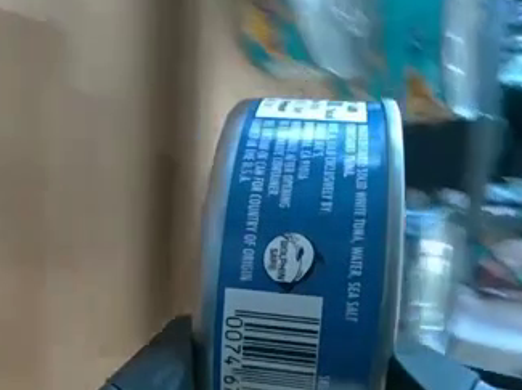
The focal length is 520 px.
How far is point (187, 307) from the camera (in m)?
0.28
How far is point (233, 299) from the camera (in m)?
0.09
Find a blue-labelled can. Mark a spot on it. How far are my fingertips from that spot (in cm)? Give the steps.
Where the fingertips would meet: pixel (287, 339), depth ≈ 10.9 cm
Blue-labelled can: pixel (301, 264), depth ≈ 8.3 cm
Ahead = object depth − fingertip depth = 8.3 − 10.9 = -2.6 cm
Right of the fingertips ≈ 0.0 cm
Down from the fingertips ≈ -1.6 cm
Distance = √(ahead² + right² + down²) = √((-2.6)² + 0.0² + (-1.6)²) = 3.1 cm
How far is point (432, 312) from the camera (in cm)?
28.5
